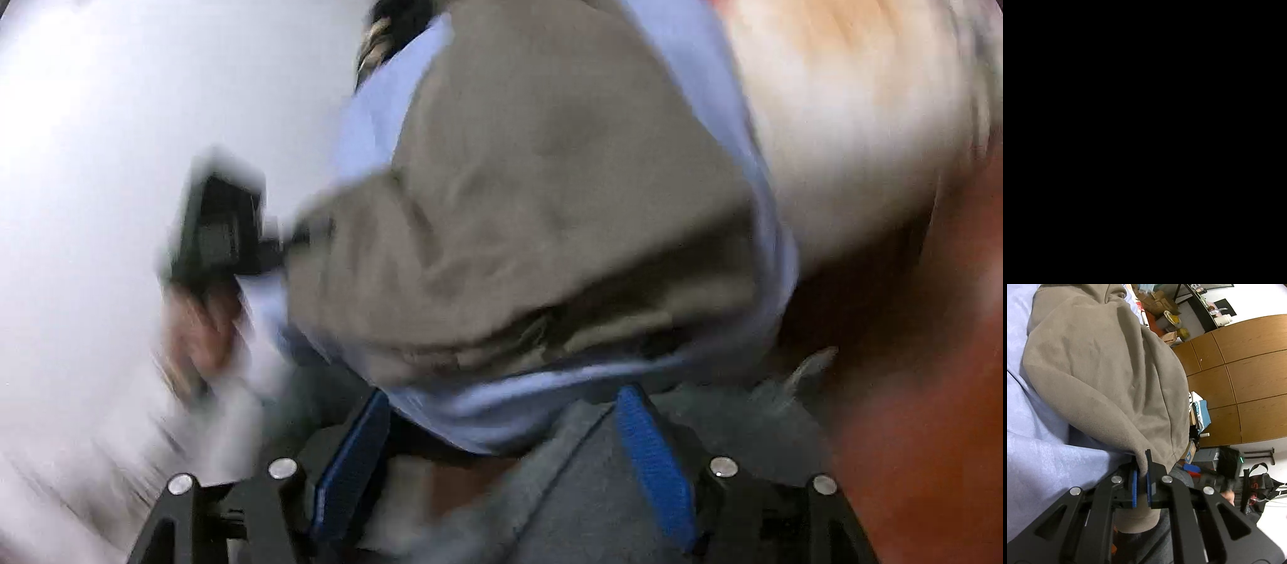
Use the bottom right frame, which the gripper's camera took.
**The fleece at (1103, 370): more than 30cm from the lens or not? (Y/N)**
N.

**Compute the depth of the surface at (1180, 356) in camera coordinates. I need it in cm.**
127.2cm.

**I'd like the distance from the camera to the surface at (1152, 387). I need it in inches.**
7.7in.

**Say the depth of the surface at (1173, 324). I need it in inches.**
53.2in.

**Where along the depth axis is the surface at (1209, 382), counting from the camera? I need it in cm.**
113.9cm.

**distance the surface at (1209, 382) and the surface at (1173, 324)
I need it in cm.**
95.5cm.

